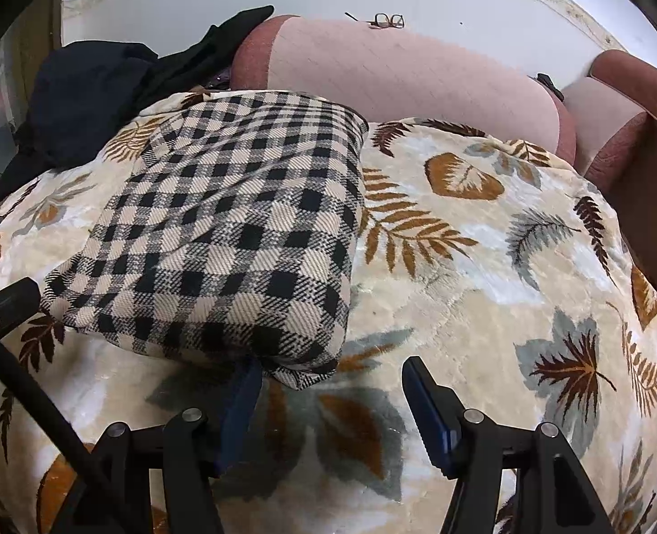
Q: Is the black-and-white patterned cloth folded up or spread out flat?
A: It is folded up into a bundle.
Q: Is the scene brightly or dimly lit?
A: The scene is brightly lit.
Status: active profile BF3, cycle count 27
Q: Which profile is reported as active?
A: BF3
Q: If I'm looking through this camera, how far away is the leaf-print blanket at (471, 293) in cm?
A: About 19.6 cm
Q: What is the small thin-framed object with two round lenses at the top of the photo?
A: A pair of glasses
Q: the depth at the checked garment at (228, 229) in cm?
A: About 13.3 cm
Q: What is the range offset of the spot at pixel (225, 170) behind the spot at pixel (427, 356) in cm?
A: About 3.0 cm
